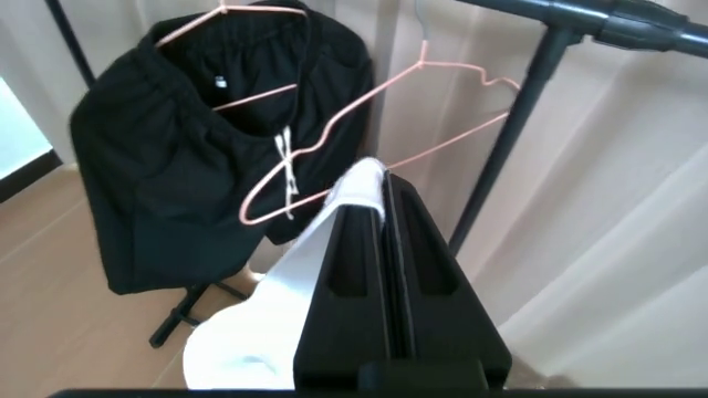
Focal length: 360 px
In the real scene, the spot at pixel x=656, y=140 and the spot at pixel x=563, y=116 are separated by 13.4 cm, point to point.
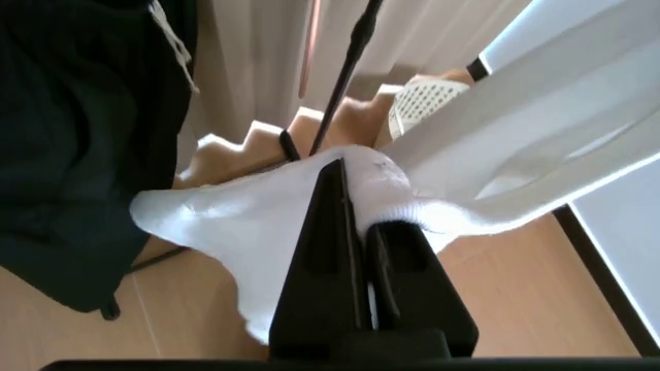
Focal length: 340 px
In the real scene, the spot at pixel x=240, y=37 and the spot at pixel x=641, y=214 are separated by 151.2 cm, point to point.
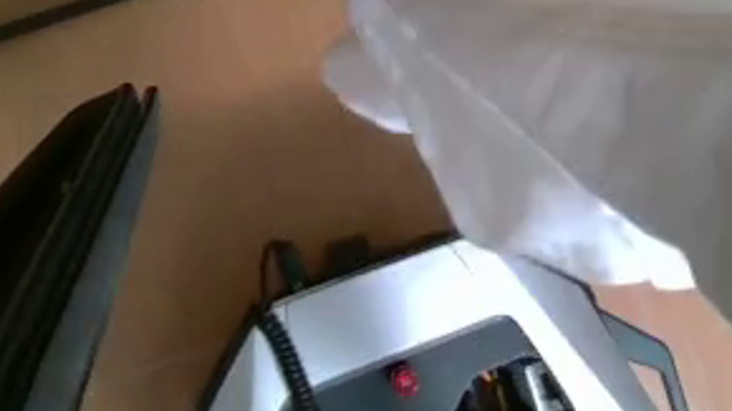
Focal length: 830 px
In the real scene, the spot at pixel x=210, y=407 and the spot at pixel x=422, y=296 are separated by 24.6 cm, point to point.
